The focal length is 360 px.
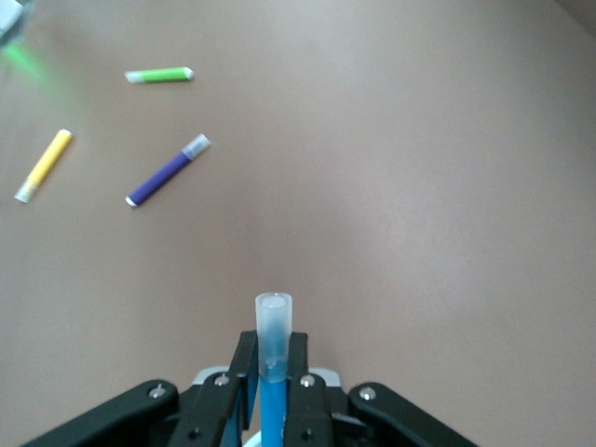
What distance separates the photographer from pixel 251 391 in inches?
5.49

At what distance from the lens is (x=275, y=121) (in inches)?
17.83

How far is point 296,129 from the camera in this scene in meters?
0.435

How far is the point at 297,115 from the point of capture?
1.458 feet

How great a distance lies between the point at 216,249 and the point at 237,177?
0.092 meters

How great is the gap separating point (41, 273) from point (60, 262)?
3.2 cm

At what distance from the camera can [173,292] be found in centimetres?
39.2

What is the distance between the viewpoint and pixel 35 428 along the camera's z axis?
375 millimetres

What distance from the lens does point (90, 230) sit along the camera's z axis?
0.477 meters

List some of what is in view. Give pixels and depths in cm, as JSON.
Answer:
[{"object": "greyish cap", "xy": [272, 364], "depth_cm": 15.2}]

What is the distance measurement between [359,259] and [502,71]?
253 millimetres

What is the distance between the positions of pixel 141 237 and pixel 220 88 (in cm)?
24.0

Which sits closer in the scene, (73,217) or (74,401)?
(74,401)

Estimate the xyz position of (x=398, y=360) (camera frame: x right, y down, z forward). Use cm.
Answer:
(8.0, 11.1, 29.2)

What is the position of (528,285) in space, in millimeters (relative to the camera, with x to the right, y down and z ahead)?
(182, 48, 285)

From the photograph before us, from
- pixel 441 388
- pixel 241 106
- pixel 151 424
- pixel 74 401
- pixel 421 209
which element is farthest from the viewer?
pixel 241 106

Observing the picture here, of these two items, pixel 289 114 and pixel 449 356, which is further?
pixel 289 114

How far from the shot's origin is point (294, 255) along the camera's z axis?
36.3 cm
